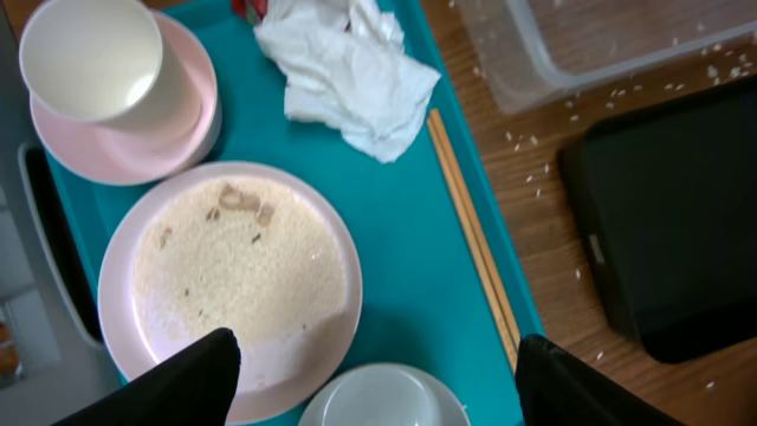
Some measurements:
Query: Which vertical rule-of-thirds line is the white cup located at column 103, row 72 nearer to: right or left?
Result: Left
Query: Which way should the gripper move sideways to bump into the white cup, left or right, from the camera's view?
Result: Left
